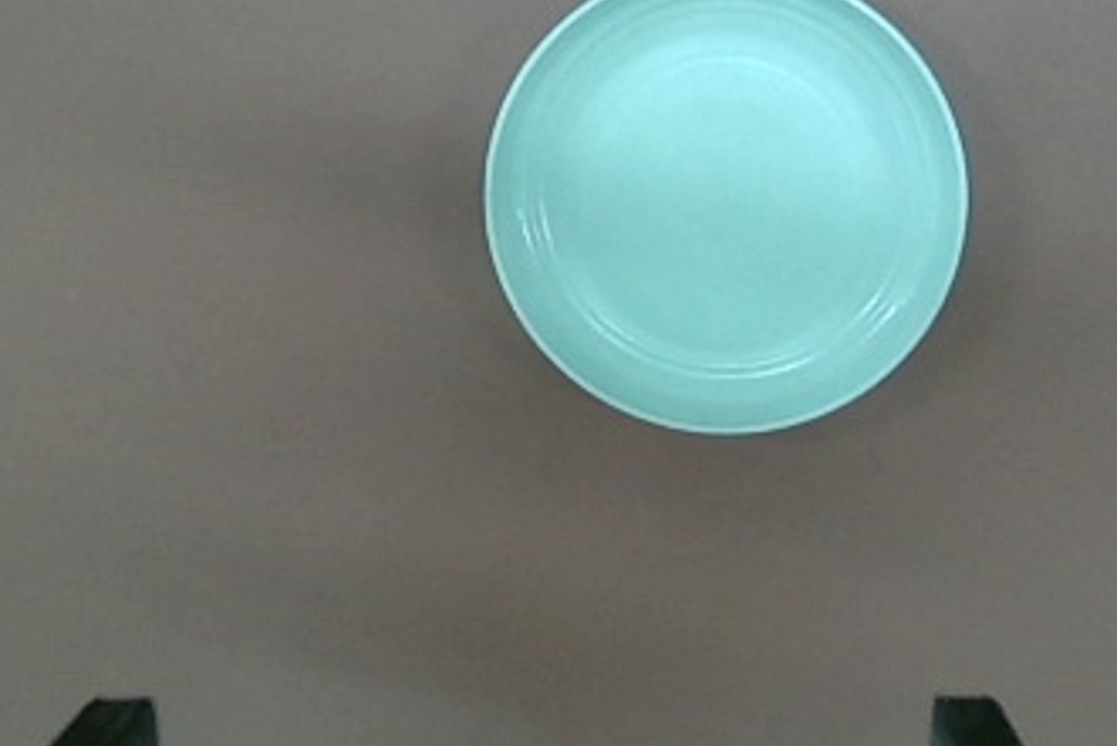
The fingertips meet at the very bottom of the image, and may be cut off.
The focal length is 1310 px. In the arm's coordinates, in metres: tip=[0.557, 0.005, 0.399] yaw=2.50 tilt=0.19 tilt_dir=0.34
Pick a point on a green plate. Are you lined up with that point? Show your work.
Green plate: at (723, 163)
Spot straight below the gripper: (705, 149)
Error right in the image ≈ 0.007 m
Error up in the image ≈ -0.006 m
Image right, in the arm's axes = (cos(yaw), sin(yaw)) = (cos(2.50), sin(2.50)) = (-0.801, 0.598)
Image up, in the arm's axes = (-sin(yaw), cos(yaw)) = (-0.598, -0.801)
Move = error right × image right + error up × image up = 0.007 × (-0.801, 0.598) + (-0.006) × (-0.598, -0.801) = (-0.002, 0.009) m
New position = tip + move = (0.557, 0.005) + (-0.002, 0.009) = (0.555, 0.014) m
Distance to move = √((-0.002)² + 0.009²) = 0.009 m
Lined up (within 0.02 m)? 0.009 < 0.02, so yes
